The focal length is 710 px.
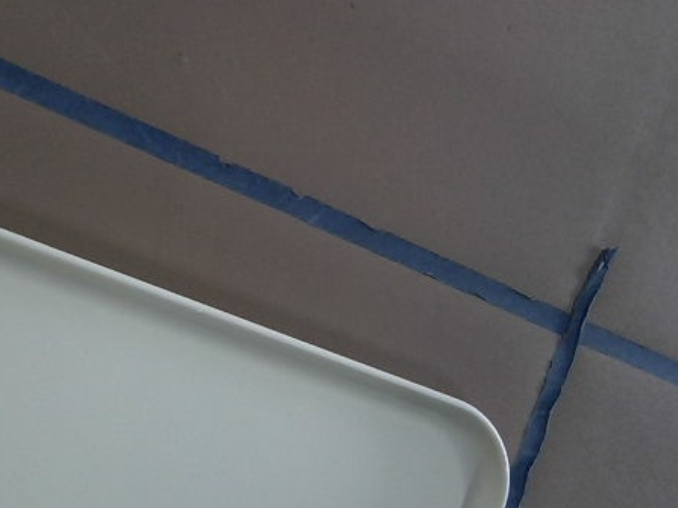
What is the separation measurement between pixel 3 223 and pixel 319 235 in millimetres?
115

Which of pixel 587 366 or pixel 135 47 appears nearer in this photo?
pixel 135 47

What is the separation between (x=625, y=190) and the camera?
1.039 feet

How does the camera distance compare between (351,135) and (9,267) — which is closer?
(9,267)

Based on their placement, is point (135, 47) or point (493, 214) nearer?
point (135, 47)

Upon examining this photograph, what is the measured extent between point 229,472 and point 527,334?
0.135 meters

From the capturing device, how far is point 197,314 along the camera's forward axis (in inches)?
10.09

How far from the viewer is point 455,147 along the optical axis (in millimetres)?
292

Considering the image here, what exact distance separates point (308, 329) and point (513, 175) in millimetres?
108

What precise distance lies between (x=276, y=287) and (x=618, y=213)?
0.155 m

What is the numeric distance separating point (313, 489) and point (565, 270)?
0.140 metres

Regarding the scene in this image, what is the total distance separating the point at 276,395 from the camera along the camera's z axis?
0.886 feet

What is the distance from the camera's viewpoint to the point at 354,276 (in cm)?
28.0

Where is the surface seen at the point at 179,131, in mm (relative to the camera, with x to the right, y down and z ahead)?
(-59, -46, 258)

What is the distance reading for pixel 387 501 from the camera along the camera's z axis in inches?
11.19

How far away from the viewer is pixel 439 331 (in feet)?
0.957

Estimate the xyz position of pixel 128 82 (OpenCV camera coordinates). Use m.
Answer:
(-0.077, -0.063, 0.252)

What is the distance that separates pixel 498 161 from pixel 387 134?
0.164 ft

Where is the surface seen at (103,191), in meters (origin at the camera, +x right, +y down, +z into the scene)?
(-0.085, -0.023, 0.251)

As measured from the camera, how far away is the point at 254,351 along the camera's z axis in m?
0.266

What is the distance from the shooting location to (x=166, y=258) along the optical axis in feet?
0.845

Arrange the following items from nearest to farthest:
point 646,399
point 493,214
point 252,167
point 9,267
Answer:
point 9,267, point 252,167, point 493,214, point 646,399

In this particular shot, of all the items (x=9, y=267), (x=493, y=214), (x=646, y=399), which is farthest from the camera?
(x=646, y=399)
